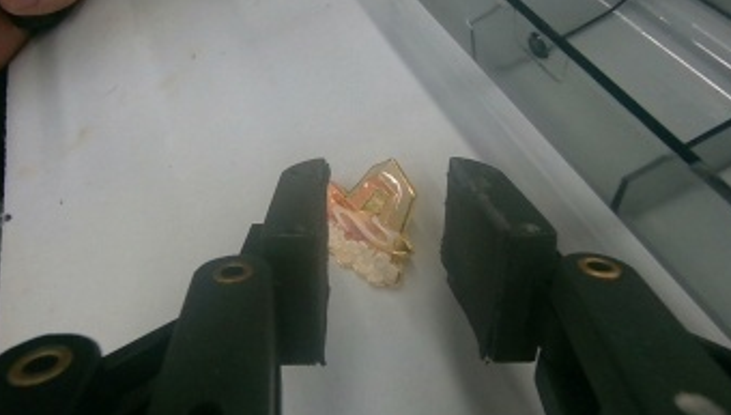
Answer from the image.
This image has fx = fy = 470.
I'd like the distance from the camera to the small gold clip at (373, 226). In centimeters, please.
The camera is 12.4 cm from the small gold clip at (373, 226).
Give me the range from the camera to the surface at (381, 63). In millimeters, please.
Looks like 163 mm.
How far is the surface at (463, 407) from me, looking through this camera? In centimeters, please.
10.7 cm from the camera.
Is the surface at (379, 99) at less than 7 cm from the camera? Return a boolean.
false
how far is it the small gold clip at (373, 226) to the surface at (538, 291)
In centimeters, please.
About 5.7 cm apart.
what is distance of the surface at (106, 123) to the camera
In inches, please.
Roughly 7.3 in from the viewpoint.
